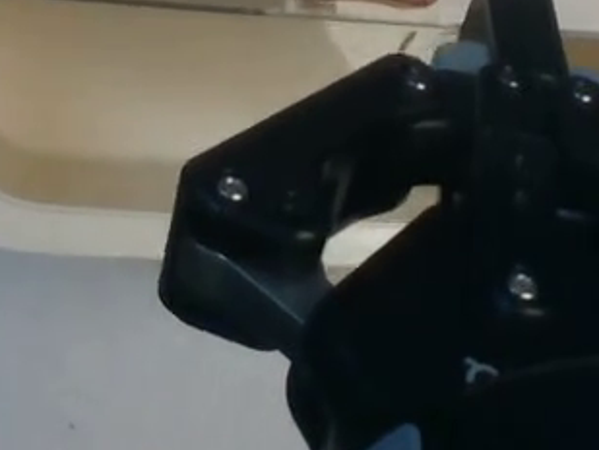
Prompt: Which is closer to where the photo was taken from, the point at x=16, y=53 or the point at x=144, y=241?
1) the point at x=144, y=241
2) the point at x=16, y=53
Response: 1

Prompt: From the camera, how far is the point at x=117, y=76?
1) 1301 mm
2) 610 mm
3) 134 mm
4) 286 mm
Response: 2

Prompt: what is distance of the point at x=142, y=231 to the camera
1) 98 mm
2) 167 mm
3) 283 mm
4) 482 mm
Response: 4

